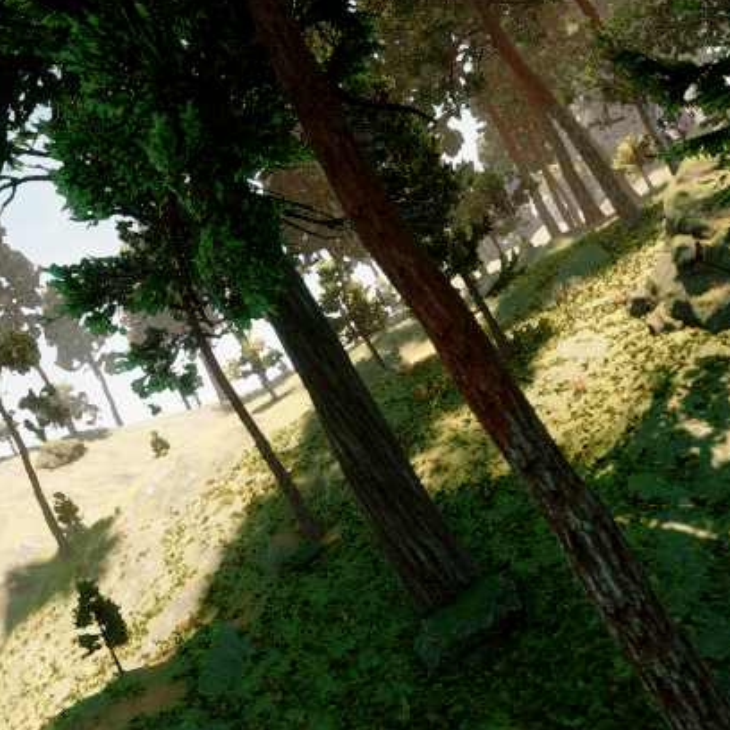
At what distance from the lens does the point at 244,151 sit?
32.4 ft

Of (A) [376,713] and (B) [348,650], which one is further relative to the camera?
(B) [348,650]

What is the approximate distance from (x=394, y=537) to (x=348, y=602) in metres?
5.00

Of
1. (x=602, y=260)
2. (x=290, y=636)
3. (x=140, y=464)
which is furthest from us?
(x=140, y=464)

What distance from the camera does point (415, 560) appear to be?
47.5 ft

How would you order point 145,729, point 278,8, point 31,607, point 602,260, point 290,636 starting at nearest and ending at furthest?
point 278,8 < point 145,729 < point 290,636 < point 602,260 < point 31,607

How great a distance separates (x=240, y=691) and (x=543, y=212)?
5326 centimetres

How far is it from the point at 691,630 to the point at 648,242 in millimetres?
20979

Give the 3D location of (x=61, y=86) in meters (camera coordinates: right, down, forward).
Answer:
(-8.52, -7.69, 15.87)

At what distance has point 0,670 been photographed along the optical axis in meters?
28.8

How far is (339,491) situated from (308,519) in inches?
156

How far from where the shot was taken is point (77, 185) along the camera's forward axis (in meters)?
8.87

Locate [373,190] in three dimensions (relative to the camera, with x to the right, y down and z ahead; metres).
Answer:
(0.05, -2.05, 7.17)

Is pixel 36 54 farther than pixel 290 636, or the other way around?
pixel 290 636

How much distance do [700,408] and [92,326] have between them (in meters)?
15.8

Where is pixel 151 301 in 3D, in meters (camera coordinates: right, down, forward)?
(-3.70, -1.06, 9.60)

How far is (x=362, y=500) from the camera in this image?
1482 centimetres

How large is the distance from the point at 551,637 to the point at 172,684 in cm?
1162

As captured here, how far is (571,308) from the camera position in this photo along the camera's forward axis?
2801 centimetres

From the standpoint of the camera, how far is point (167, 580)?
2876cm

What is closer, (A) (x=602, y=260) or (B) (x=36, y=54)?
(B) (x=36, y=54)

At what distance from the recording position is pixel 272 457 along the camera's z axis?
2417 cm

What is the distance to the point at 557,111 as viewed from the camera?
3240cm
